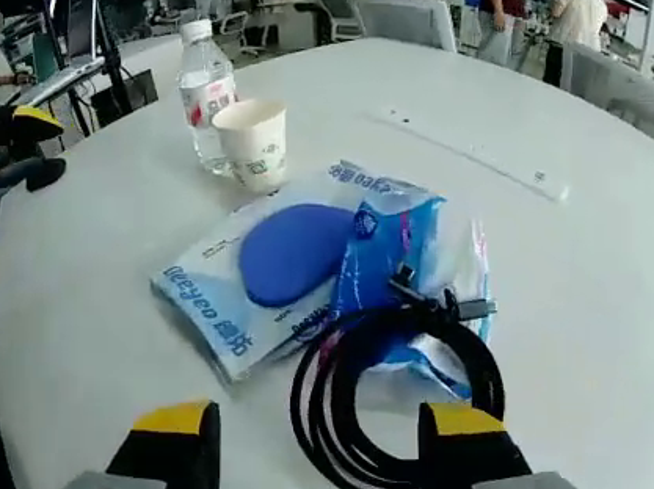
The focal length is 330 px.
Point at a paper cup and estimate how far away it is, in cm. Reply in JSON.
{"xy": [256, 140], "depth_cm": 28.1}
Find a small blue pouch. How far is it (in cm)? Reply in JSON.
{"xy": [397, 253], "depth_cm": 21.1}
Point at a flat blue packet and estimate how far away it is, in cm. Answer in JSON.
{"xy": [261, 265], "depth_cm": 24.9}
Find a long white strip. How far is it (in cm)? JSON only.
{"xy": [472, 151], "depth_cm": 37.5}
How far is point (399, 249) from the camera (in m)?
0.21
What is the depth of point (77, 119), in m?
1.32
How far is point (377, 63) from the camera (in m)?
0.68
